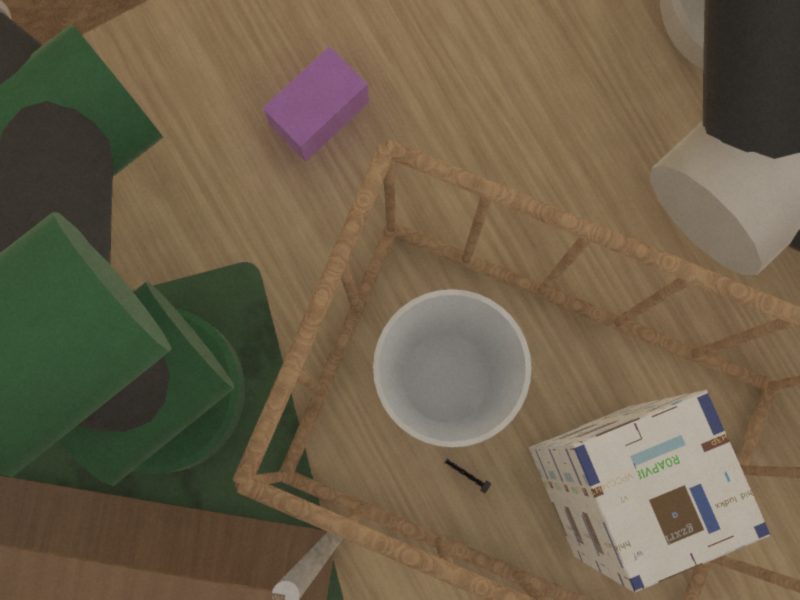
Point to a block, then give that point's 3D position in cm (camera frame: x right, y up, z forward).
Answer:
(317, 103), at (-5.1, 12.1, 69.9)

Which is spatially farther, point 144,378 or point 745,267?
point 745,267

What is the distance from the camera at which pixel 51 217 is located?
0.464 metres

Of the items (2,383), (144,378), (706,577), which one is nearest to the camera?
(2,383)

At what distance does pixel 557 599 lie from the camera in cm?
68.4

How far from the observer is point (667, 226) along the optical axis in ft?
2.378

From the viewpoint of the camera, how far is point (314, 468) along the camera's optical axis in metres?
0.705

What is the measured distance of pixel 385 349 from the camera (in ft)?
2.067

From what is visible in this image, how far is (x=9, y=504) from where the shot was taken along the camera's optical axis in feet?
2.279

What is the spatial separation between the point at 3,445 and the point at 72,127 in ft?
0.604

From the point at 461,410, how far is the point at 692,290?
0.165m

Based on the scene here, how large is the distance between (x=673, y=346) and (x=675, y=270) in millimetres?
196

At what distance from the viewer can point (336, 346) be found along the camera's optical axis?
2.307 ft

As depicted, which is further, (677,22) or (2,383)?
(677,22)

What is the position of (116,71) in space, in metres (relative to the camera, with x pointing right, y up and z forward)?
(-0.184, 0.148, 0.740)

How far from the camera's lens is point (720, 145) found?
23.65 inches

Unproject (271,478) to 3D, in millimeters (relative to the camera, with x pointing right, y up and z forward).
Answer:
(-68, -94, 599)

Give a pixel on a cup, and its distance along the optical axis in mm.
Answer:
[452,368], 707 mm

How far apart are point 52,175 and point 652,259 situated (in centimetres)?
27.9
